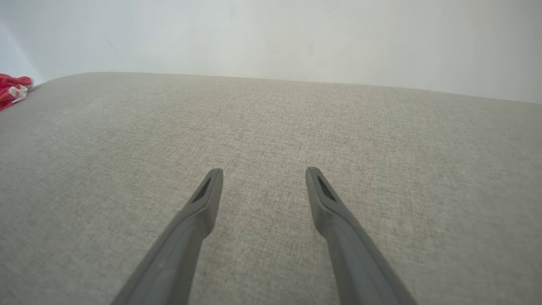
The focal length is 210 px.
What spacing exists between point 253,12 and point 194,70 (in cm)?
21.5

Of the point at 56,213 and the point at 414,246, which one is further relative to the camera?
the point at 56,213

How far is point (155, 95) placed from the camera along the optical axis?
0.774 feet

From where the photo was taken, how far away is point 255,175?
0.133 m

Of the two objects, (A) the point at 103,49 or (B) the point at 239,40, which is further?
(A) the point at 103,49

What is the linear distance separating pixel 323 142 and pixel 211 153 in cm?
8.4

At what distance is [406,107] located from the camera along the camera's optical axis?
198mm

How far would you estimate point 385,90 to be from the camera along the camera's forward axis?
9.24 inches

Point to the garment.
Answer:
(10,89)

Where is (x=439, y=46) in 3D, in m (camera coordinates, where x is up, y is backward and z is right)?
(0.207, -0.345, 0.286)

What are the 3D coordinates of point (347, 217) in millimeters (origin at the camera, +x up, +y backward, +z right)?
(-19, -78, 28)

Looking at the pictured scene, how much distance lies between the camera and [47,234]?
110 mm

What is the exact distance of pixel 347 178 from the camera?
0.421 feet

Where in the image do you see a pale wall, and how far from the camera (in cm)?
(271, 34), 42.3 cm

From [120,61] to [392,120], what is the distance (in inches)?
29.26

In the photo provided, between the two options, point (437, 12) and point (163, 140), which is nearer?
point (163, 140)

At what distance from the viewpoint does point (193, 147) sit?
0.158 m

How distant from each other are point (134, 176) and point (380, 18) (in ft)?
1.428

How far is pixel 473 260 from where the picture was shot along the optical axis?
0.089 m
